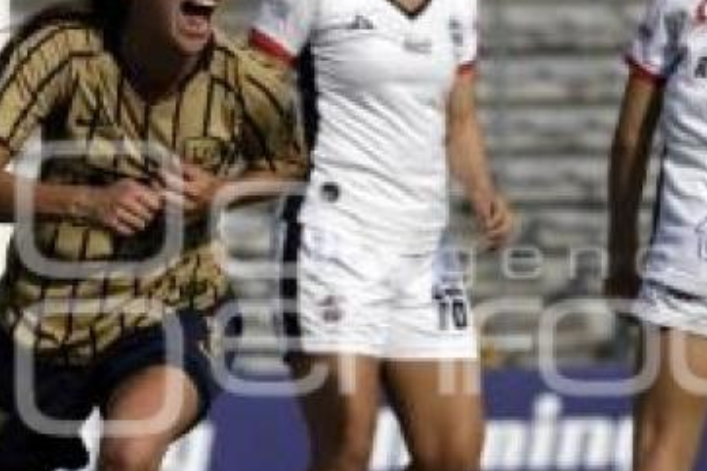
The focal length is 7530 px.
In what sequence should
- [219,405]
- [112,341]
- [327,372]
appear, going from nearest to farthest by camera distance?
[112,341] < [327,372] < [219,405]

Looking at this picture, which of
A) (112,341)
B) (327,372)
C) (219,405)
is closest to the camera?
(112,341)

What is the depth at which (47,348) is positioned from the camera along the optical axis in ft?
49.4

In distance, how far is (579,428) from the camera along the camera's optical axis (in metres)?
46.3

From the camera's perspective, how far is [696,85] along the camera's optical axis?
18840mm

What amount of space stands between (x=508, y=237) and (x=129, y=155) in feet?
19.4

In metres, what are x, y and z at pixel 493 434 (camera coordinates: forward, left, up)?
(46.21, -0.86, -1.22)

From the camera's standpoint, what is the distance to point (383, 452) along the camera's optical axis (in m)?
45.2

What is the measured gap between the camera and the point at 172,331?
1513 cm

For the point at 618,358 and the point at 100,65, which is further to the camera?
the point at 618,358

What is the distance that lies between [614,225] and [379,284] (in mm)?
885

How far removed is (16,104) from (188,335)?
23.3 inches

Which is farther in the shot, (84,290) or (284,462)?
(284,462)

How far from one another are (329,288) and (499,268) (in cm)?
3020

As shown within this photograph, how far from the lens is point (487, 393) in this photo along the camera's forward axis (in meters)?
46.1

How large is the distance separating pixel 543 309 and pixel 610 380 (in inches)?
107

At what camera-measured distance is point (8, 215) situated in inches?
586

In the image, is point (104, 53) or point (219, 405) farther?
point (219, 405)

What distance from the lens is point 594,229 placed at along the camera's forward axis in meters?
51.9

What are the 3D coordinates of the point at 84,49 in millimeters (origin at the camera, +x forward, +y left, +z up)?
(15250, 543, 375)

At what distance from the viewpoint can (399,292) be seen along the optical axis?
66.2 feet

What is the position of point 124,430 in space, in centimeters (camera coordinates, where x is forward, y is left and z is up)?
(1496, 46, -39)

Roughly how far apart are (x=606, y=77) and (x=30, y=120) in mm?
39435
